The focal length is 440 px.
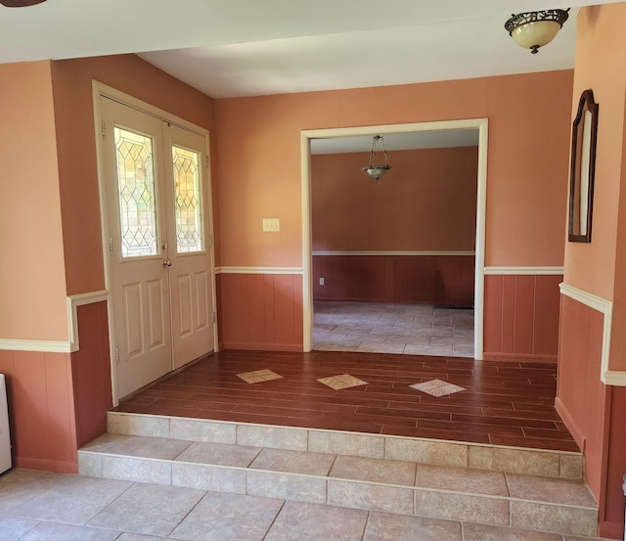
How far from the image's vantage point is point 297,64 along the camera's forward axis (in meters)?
3.17

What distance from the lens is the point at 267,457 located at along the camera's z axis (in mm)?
2379

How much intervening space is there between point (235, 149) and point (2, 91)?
197 centimetres

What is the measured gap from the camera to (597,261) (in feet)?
6.70

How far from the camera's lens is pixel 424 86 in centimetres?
362

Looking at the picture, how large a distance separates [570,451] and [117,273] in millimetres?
2760

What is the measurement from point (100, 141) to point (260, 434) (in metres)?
2.00

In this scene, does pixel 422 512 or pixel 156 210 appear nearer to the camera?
pixel 422 512

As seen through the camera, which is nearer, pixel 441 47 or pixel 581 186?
pixel 581 186

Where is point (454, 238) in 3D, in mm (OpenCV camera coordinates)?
(2128, -486, 6562)

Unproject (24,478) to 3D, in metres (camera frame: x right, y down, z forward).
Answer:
(-1.61, 1.16, 2.43)

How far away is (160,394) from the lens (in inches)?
118

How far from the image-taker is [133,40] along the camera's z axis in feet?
6.54

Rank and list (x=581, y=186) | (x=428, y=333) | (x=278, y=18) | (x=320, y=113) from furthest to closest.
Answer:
(x=428, y=333), (x=320, y=113), (x=581, y=186), (x=278, y=18)

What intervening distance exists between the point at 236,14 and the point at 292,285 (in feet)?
8.42

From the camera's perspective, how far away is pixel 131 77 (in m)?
2.93

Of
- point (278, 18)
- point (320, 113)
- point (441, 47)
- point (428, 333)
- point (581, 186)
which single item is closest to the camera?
point (278, 18)

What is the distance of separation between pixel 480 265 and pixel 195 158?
2593 mm

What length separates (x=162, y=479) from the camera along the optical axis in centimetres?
238

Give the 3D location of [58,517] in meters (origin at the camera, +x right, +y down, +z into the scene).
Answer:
(-1.23, 1.19, 2.11)

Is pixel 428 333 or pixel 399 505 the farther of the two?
pixel 428 333

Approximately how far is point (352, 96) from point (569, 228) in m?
2.11

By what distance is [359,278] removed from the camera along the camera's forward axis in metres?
6.96
